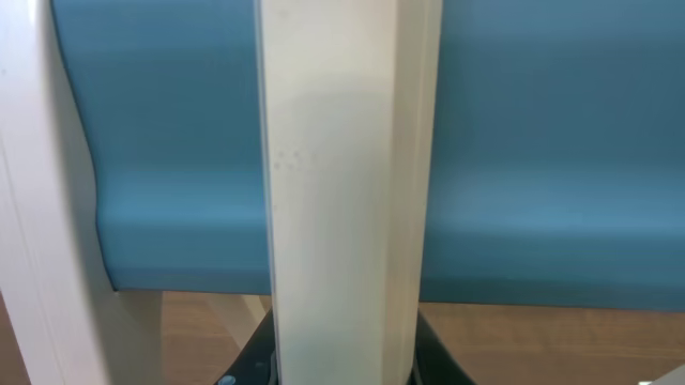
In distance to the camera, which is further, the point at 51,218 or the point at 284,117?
the point at 51,218

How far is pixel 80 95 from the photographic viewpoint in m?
0.07

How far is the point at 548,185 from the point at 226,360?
31.1cm

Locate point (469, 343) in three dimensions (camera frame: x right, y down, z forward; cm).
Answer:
(11.2, 13.0, 30.3)

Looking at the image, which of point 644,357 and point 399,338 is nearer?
point 399,338

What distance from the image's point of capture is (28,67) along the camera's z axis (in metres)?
0.07

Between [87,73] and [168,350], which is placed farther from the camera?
[168,350]

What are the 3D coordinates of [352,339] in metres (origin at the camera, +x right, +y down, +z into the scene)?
(0.002, 0.025, 0.060)

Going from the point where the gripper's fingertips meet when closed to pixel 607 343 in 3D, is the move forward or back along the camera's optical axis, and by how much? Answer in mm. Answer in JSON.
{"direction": "forward", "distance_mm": 198}

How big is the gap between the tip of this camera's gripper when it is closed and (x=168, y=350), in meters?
0.29

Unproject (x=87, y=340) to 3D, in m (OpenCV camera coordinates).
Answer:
(-0.063, 0.036, 0.086)

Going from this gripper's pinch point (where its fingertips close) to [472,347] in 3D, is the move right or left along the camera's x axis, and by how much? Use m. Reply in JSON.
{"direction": "right", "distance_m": 0.113}

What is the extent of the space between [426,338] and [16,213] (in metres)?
0.09

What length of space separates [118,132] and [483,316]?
0.34 metres

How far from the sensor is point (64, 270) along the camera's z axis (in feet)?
0.26

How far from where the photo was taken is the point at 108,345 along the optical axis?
0.298 feet

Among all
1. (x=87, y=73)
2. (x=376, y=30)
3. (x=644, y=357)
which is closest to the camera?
(x=376, y=30)

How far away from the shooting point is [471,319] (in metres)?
0.33

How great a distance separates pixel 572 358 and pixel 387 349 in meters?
0.31

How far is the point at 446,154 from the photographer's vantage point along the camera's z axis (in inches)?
2.70

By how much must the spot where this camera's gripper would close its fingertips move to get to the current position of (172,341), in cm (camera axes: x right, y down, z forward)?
(-15.5, 10.6, 22.2)

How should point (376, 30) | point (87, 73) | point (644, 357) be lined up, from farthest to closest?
point (644, 357)
point (87, 73)
point (376, 30)

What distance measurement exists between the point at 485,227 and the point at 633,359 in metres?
0.33

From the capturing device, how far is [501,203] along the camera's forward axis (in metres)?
0.07

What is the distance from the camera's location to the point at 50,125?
7.1cm

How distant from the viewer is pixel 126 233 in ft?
0.27

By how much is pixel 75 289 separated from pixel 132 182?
29 mm
